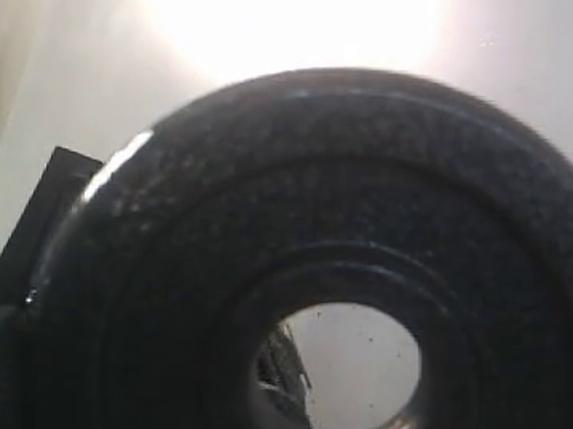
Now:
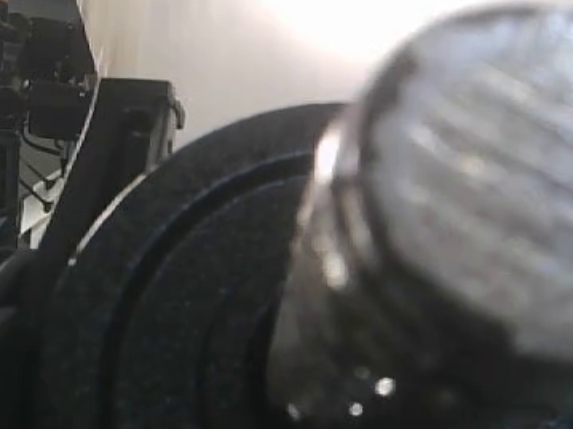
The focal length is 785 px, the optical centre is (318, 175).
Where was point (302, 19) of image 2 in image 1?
[188, 49]
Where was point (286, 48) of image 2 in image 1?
[172, 70]
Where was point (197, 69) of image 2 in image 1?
[89, 75]
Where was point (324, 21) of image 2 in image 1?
[205, 54]
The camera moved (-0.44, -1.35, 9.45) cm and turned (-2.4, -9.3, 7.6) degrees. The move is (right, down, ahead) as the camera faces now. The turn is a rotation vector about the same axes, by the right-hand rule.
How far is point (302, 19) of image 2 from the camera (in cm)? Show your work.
In image 1: (188, 49)
Lens distortion: small
Corrected for the turn = (188, 49) rotated by (2.4, 9.3, -7.6) degrees = (298, 27)
Parallax in y = 27 - 19 = 8 px, too small to triangulate
Depth by eye ≈ 39.2 cm
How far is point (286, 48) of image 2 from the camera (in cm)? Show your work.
In image 1: (172, 70)
Lens distortion: small
Corrected for the turn = (172, 70) rotated by (2.4, 9.3, -7.6) degrees = (286, 50)
Parallax in y = 50 - 48 = 2 px, too small to triangulate
Depth by eye ≈ 40.8 cm
